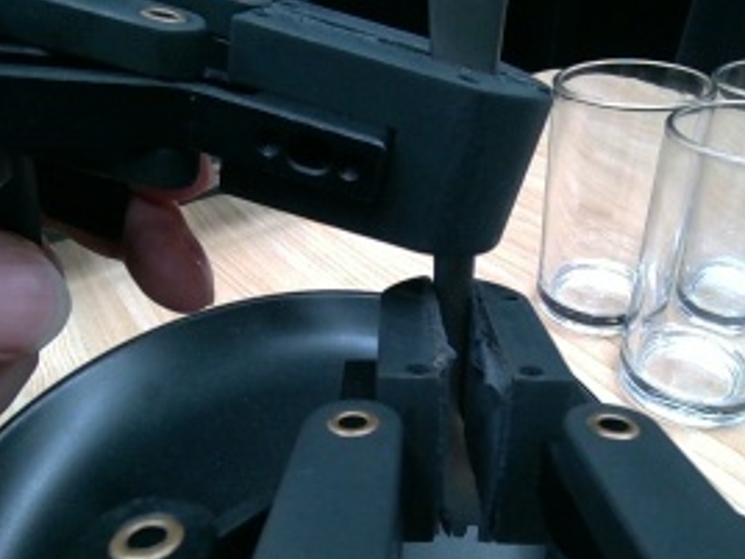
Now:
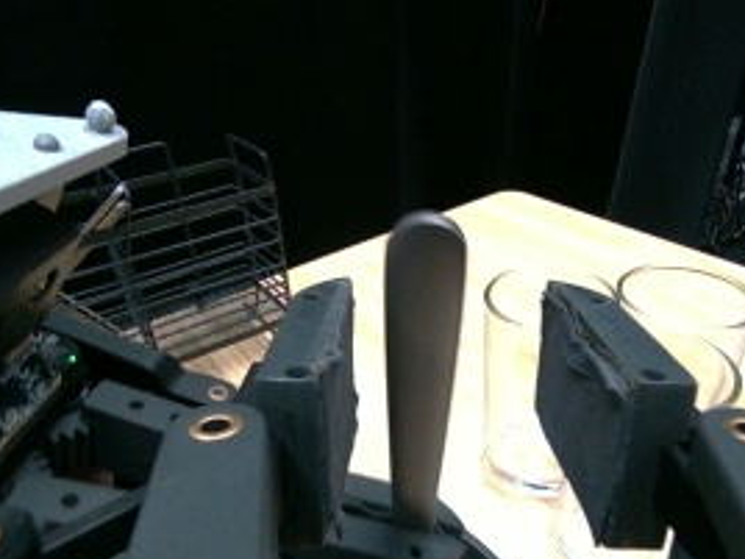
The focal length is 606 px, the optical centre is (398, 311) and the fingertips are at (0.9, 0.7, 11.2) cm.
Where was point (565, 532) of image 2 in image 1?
[632, 360]
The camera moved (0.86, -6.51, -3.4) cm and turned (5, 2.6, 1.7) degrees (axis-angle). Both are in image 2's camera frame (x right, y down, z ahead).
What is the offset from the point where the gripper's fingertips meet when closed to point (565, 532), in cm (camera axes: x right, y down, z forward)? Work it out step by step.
In image 1: (632, 360)
Lens distortion: small
Corrected for the turn = (632, 360) rotated by (-5, -2.6, -1.7) degrees = (605, 406)
Parallax in y = 406 - 532 = -126 px
Pixels from centre = 406 - 311 = 95 px
Depth = (focal length * move down - pixels from centre * move ahead) / parallax = (606 * (-6.51) - 95 * (-3.4)) / (-126) = (-3945.06 - (-323)) / (-126) = -3622.06 / (-126) = 28.7 cm
Right of the camera = (x - centre x) * depth / focal length = (565 - 398) * 28.7 / 606 = 7.9 cm
Down from the camera = (y - centre y) * depth / focal length = (532 - 311) * 28.7 / 606 = 10.5 cm
Offset = (right, down, depth) - fingertips = (7.9, 10.5, 28.7) - (0.9, 0.7, 11.2) = (7.0, 9.8, 17.5) cm
If I closed now, would that point be between the fingertips? no
